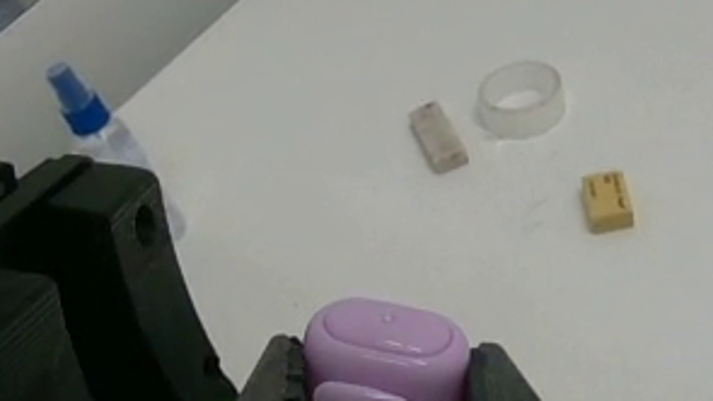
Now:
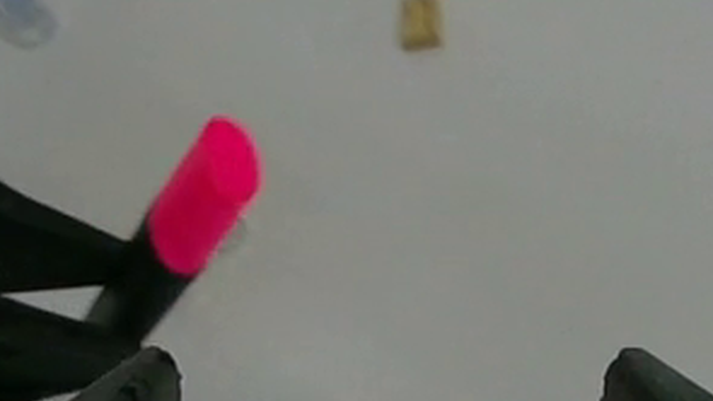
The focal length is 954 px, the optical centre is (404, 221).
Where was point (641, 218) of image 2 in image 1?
out of view
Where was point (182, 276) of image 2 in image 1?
moved
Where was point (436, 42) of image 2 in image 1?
[628, 222]
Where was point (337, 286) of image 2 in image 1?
out of view
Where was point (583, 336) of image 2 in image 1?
out of view
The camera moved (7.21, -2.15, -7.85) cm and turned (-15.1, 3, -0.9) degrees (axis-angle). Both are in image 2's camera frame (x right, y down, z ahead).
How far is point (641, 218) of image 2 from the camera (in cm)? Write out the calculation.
Same point in image 1: out of view, so can't triangulate
Estimated depth ~ 47.7 cm
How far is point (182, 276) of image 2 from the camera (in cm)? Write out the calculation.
Same point in image 1: it moved, so can't triangulate
Estimated depth ~ 23.9 cm
